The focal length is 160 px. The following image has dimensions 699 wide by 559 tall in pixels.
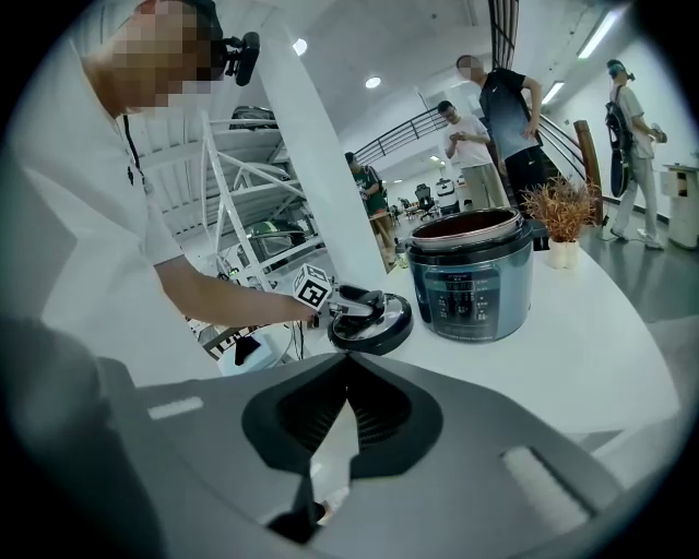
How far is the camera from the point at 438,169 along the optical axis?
5.17 m

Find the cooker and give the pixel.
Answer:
(473, 274)

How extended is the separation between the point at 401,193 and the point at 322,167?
6542 millimetres

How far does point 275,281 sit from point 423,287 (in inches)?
38.60

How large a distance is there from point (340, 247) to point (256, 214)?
99.3cm

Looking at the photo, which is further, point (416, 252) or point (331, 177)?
point (331, 177)

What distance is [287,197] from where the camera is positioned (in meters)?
1.28

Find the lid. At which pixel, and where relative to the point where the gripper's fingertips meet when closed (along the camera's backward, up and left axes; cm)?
[382,325], offset (-27.1, -6.7, -8.4)

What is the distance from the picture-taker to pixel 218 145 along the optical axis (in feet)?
2.41

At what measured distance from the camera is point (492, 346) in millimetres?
245

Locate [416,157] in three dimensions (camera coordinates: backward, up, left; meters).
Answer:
(-5.093, 4.319, -2.438)

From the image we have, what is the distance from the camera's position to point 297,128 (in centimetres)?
75.5

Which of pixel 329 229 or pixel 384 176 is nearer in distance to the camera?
pixel 329 229

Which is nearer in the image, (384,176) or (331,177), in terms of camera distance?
(331,177)

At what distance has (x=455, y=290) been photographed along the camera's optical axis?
22.3cm

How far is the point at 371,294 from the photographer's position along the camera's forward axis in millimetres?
435

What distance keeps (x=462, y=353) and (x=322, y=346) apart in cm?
36.5

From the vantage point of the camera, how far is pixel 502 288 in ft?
0.60

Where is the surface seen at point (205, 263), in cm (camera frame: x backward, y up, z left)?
(-392.9, 33.4, 422.4)
